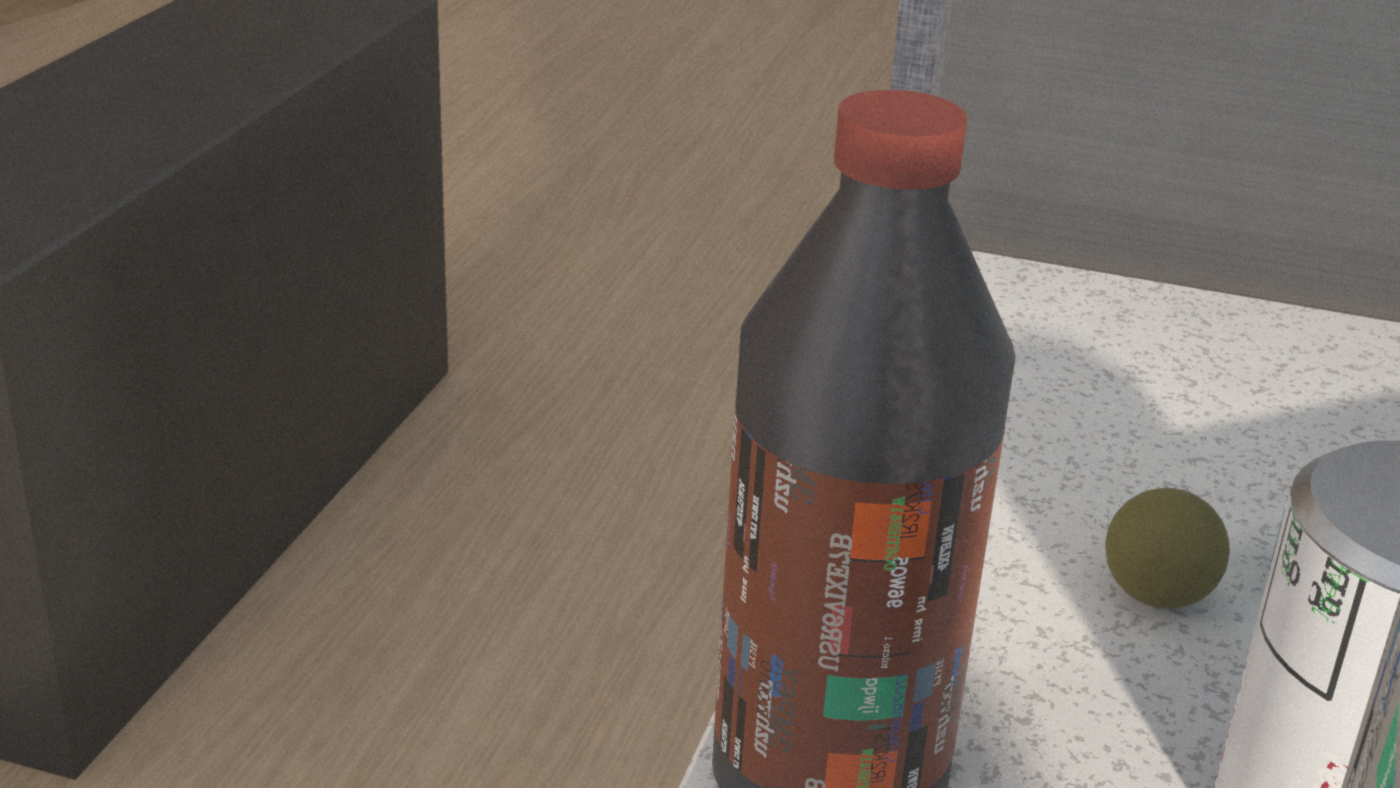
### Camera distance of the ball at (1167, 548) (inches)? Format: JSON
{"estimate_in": 21.9}

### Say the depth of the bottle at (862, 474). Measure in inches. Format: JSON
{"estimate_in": 16.3}

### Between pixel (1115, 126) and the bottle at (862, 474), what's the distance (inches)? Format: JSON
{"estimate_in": 17.7}

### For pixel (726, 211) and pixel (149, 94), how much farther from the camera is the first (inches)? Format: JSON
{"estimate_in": 40.0}

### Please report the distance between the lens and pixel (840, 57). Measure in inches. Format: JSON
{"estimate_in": 129.6}

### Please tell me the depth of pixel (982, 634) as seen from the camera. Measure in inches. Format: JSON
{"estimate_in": 22.1}

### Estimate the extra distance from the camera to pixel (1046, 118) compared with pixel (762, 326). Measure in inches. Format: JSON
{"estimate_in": 15.5}

